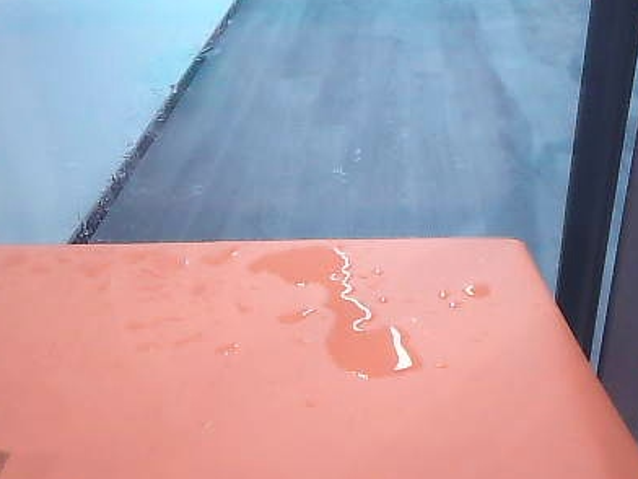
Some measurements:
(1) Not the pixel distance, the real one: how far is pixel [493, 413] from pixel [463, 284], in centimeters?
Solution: 10.9 cm
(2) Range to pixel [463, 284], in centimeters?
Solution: 45.8 cm
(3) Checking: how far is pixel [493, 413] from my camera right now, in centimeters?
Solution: 36.5 cm
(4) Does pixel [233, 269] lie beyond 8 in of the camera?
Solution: Yes
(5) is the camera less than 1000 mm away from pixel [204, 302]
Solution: Yes
